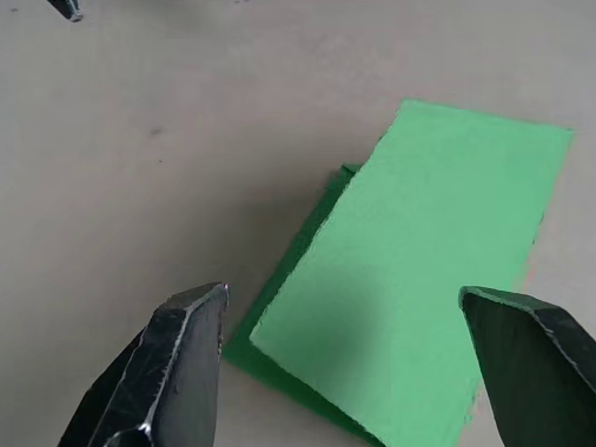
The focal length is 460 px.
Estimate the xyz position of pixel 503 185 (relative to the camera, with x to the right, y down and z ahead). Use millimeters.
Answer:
(71, -13, 156)

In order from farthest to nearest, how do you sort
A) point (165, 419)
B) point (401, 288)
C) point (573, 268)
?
point (573, 268) > point (401, 288) > point (165, 419)

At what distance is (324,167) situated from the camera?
21.1 cm

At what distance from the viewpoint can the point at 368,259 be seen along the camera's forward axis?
0.439 feet

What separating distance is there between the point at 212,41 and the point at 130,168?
8.6cm

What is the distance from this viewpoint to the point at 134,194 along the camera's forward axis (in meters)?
0.199

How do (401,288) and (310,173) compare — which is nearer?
(401,288)

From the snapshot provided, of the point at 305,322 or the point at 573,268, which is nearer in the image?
the point at 305,322

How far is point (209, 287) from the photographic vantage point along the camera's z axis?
0.349 feet

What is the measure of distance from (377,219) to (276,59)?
13.6cm

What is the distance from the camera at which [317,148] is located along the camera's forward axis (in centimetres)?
21.6

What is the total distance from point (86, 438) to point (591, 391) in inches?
2.65

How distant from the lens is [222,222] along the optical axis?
0.194 m

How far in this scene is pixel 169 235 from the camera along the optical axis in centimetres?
18.9

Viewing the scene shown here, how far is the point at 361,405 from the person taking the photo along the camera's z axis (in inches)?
4.58

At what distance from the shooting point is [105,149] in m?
0.209

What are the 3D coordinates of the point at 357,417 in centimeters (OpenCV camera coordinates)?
(1.5, 5.0, 11.5)

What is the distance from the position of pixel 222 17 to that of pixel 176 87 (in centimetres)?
5.5

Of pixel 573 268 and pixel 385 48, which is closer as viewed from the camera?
pixel 573 268

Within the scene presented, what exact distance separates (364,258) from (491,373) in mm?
52

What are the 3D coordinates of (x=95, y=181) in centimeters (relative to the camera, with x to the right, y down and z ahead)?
(-8.6, -1.8, 20.0)

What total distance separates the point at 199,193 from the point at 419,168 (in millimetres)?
95

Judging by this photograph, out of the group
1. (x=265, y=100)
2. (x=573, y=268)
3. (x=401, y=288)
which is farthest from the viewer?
(x=265, y=100)
